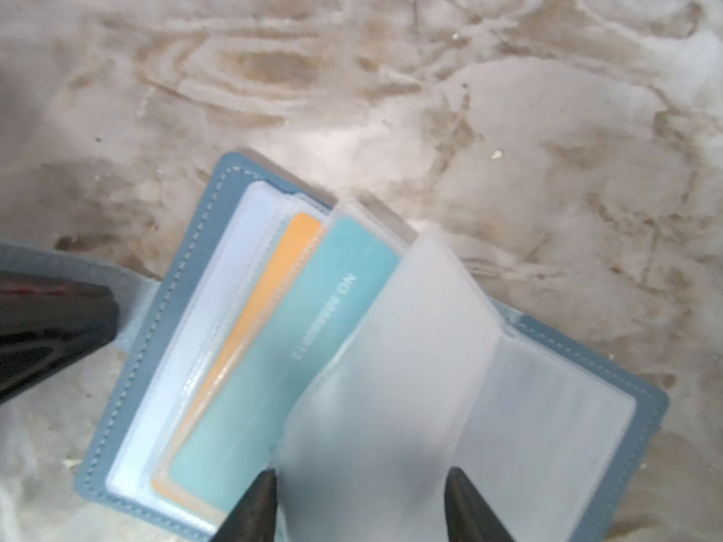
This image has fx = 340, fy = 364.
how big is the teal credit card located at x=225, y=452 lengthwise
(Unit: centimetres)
8.7cm
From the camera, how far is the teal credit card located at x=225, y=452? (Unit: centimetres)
9.7cm
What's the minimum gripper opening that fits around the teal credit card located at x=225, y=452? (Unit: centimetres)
1.9cm
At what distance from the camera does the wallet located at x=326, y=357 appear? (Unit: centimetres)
9.8cm
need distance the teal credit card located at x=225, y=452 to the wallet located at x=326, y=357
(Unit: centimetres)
3.8cm
